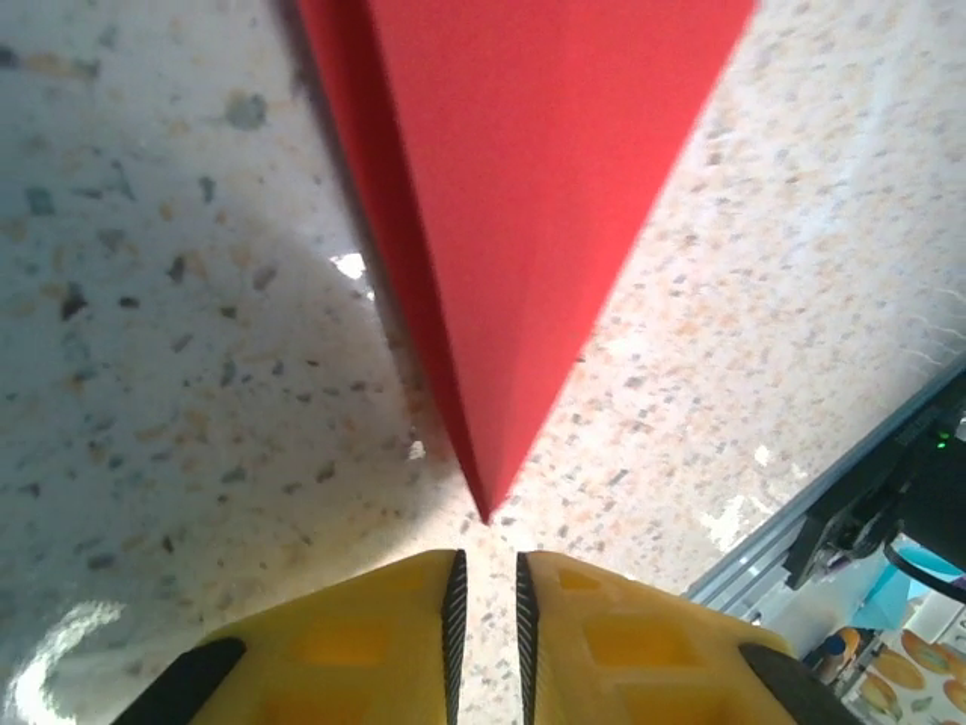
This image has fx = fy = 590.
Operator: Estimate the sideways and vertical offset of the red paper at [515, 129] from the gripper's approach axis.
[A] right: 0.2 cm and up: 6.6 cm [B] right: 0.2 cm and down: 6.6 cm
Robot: [A]
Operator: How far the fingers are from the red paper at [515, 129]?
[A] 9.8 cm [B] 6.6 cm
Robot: [B]
